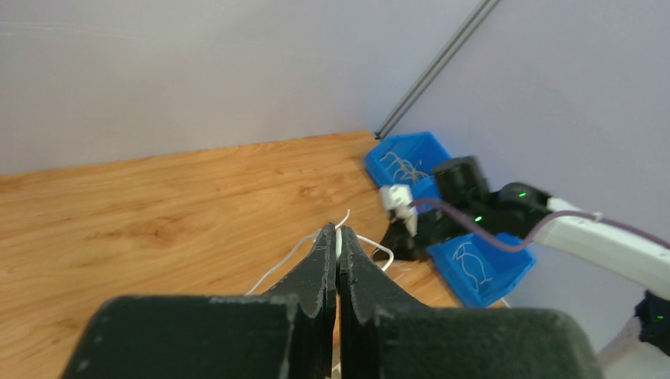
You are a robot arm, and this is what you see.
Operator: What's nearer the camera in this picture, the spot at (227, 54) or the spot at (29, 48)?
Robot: the spot at (29, 48)
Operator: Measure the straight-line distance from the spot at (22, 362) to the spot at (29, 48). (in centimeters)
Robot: 34.3 cm
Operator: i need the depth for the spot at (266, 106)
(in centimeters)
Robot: 68.5 cm
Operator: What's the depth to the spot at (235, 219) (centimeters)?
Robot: 61.9 cm
